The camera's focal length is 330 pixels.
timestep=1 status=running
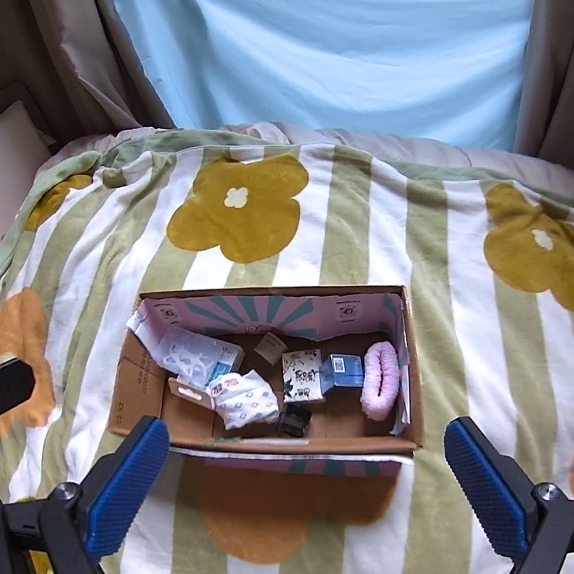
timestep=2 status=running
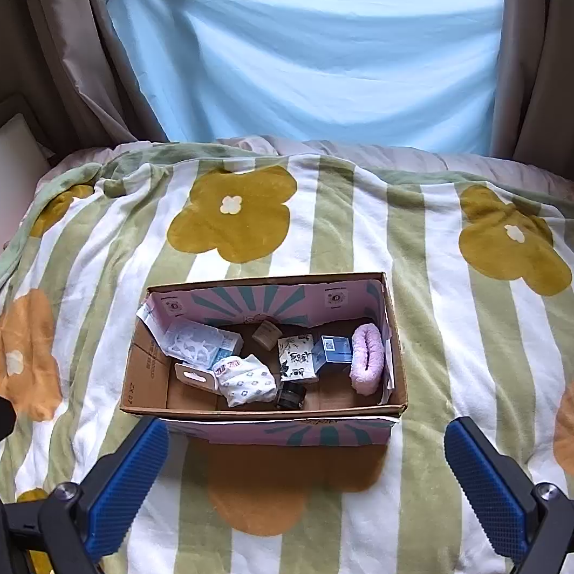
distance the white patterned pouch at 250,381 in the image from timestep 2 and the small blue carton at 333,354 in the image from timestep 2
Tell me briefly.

approx 0.107 metres

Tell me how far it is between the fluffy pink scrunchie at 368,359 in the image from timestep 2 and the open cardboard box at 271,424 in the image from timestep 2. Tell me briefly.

Around 0.143 metres.

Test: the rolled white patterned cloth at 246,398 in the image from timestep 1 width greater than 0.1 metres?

Nope.

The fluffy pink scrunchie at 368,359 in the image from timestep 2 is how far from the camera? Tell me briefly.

Depth: 0.395 metres.

